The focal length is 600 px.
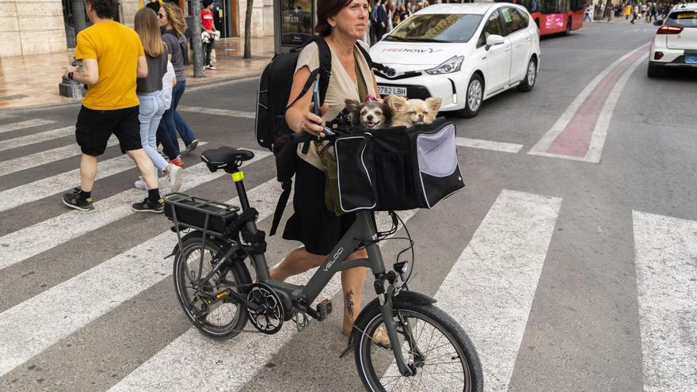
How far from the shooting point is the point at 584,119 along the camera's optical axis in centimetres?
939

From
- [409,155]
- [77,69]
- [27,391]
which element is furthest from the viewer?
[77,69]

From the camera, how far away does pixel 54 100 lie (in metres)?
11.1

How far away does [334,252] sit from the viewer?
2.85 m

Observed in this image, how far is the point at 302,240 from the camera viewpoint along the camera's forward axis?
3070mm

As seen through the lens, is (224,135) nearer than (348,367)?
No

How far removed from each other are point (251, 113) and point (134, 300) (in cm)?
658

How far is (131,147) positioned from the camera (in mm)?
5355

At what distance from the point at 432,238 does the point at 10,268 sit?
319 cm

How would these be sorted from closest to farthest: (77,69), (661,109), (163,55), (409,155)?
(409,155) → (77,69) → (163,55) → (661,109)

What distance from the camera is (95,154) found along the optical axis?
5297 millimetres

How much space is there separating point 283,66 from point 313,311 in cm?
122

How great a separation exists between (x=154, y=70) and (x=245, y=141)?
246cm

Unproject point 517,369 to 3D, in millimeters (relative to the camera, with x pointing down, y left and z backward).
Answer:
(910, -888, -3150)

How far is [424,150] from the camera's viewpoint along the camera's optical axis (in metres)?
2.37

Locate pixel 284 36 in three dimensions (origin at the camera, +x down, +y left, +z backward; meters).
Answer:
(-4.23, 1.69, -15.88)

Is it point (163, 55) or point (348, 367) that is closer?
point (348, 367)

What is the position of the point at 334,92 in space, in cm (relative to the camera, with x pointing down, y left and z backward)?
(-50, 7, -289)

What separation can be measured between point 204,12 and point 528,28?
890cm

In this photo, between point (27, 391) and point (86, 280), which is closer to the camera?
point (27, 391)

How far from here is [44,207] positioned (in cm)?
557

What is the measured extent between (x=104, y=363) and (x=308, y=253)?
4.02 ft

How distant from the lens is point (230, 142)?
8055mm
